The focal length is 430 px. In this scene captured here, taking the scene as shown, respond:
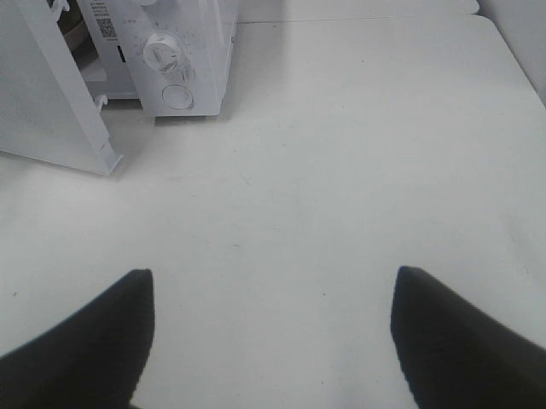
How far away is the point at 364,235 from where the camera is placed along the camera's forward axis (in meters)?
0.417

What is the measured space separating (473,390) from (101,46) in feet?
1.541

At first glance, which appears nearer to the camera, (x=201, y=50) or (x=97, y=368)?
(x=97, y=368)

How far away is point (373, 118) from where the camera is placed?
0.527 m

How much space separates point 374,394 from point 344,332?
0.051 meters

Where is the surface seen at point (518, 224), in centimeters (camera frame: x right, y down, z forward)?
(23.8, 3.6, 41.8)

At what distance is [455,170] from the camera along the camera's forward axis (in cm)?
46.6

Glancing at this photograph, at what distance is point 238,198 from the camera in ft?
1.492

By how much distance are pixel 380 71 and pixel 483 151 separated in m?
0.182

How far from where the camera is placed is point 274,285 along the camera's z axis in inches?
15.21

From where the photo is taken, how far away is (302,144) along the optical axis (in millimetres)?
503

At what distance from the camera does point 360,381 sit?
1.088 ft

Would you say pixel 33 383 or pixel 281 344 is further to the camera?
pixel 281 344

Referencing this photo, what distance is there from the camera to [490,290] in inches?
14.74

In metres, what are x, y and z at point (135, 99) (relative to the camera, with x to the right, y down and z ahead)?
(-0.182, -0.117, 0.566)

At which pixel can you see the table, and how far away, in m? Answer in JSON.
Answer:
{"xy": [358, 128], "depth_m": 0.516}

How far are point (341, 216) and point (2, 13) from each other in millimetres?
335

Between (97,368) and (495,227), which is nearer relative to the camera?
(97,368)
